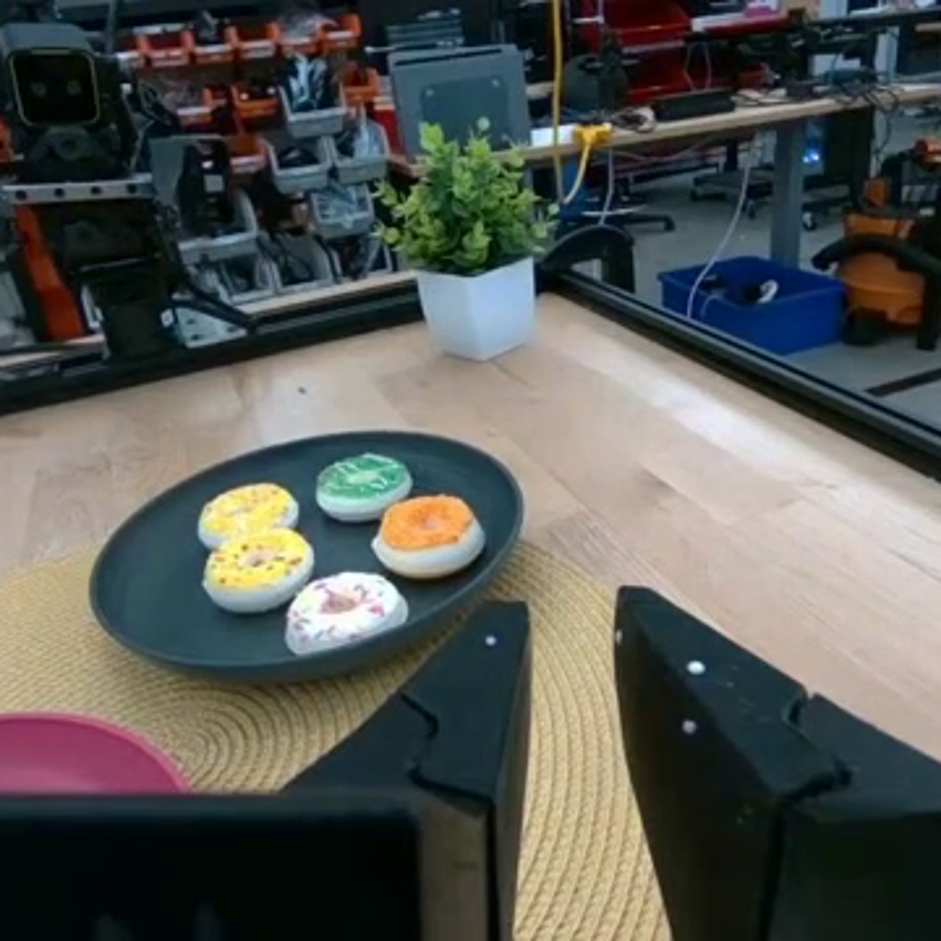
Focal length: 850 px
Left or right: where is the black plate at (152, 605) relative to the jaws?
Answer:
left
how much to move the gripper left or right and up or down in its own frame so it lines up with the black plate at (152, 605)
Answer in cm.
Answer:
left by 15.9 cm, down by 12.8 cm
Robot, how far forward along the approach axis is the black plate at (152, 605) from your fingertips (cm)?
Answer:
23.2 cm
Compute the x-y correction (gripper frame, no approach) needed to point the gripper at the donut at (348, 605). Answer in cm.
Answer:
left by 6.7 cm, down by 11.3 cm
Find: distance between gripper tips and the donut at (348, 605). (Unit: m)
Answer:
0.242 m
